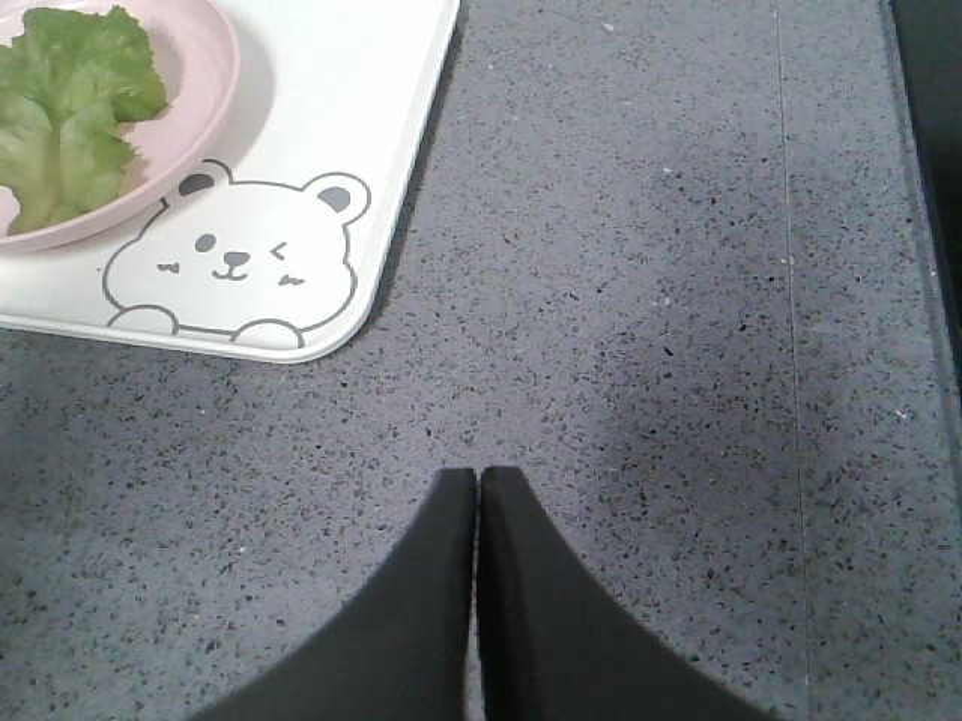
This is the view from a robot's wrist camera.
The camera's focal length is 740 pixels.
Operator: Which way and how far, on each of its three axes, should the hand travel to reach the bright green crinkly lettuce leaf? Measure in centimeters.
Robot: 19.9 cm to the left / 5.9 cm up / 30.1 cm forward.
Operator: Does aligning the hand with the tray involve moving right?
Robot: No.
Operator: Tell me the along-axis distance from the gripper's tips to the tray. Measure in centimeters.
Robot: 22.6 cm.
